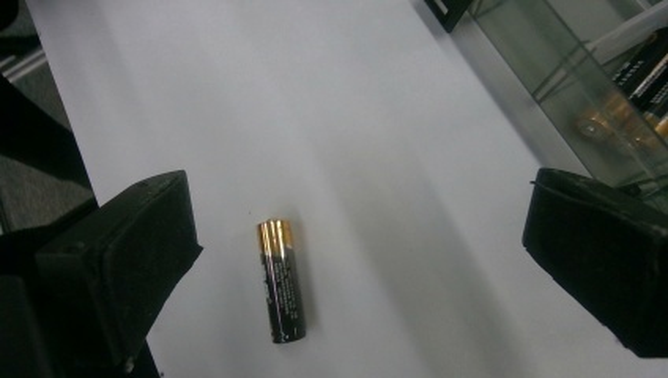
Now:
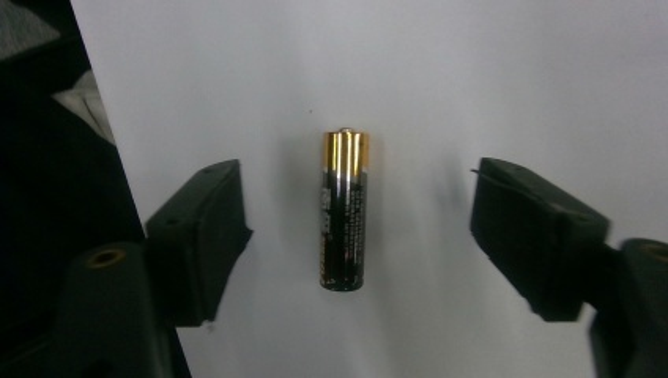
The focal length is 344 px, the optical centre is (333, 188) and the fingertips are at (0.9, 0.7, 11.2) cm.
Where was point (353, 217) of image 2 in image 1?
[283, 281]
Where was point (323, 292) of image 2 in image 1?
[274, 348]
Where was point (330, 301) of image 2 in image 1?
[283, 354]
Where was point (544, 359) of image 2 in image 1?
out of view
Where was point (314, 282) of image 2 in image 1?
[265, 343]
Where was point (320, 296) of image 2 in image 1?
[274, 353]
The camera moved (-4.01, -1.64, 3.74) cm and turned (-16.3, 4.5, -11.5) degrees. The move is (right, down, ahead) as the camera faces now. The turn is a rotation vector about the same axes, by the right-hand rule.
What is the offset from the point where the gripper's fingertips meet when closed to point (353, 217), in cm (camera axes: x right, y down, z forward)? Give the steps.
Match in image 1: (283, 281)
Lens distortion: small
Corrected for the turn = (283, 281) rotated by (16.3, -4.5, 11.5) degrees = (249, 168)
Parallax in x = 249 - 353 = -104 px
Pixels from centre = 249 - 333 = -84 px
Depth = (focal length · move right - pixels from centre · move ahead) / parallax = (344 · (-4.01) - (-84) · 3.74) / (-104) = (-1379.44 - (-314.16)) / (-104) = -1065.28 / (-104) = 10.2 cm
Right of the camera = (x - centre x) · depth / focal length = (353 - 333) · 10.2 / 344 = 0.6 cm
Down from the camera = (y - centre y) · depth / focal length = (217 - 188) · 10.2 / 344 = 0.9 cm
From the fingertips = (right, down, depth) - fingertips = (0.6, 0.9, 10.2) - (0.9, 0.7, 11.2) = (-0.3, 0.2, -1.0) cm
Would the fingertips close on that exact spot? yes
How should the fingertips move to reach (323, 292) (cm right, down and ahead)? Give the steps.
Match in image 1: (274, 348)
Lens distortion: small
Corrected for the turn = (274, 348) rotated by (16.3, -4.5, 11.5) degrees = (232, 226)
Parallax in x = 232 - 323 = -91 px
Pixels from centre = 232 - 333 = -101 px
Depth = (focal length · move right - pixels from centre · move ahead) / parallax = (344 · (-4.01) - (-101) · 3.74) / (-91) = (-1379.44 - (-377.74)) / (-91) = -1001.7 / (-91) = 11.0 cm
Right of the camera = (x - centre x) · depth / focal length = (323 - 333) · 11.0 / 344 = -0.3 cm
Down from the camera = (y - centre y) · depth / focal length = (292 - 188) · 11.0 / 344 = 3.3 cm
From the fingertips = (right, down, depth) - fingertips = (-0.3, 3.3, 11.0) - (0.9, 0.7, 11.2) = (-1.2, 2.6, -0.2) cm
Would the fingertips close on that exact spot? no
